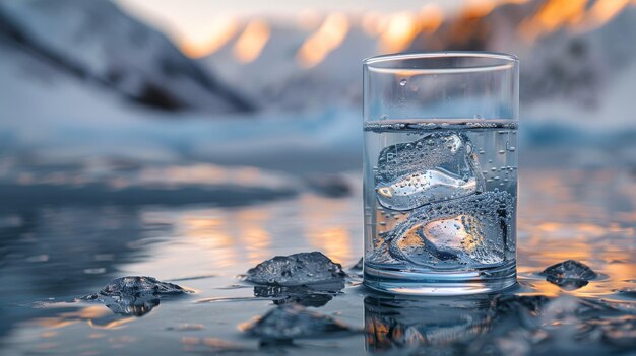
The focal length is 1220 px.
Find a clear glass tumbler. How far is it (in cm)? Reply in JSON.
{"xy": [440, 171], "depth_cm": 59.1}
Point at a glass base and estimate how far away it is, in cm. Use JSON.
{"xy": [440, 281], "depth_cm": 57.9}
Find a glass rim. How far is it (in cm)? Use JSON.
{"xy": [443, 55], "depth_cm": 59.4}
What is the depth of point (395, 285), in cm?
58.9
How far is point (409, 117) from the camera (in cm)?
59.8
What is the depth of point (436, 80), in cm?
59.6
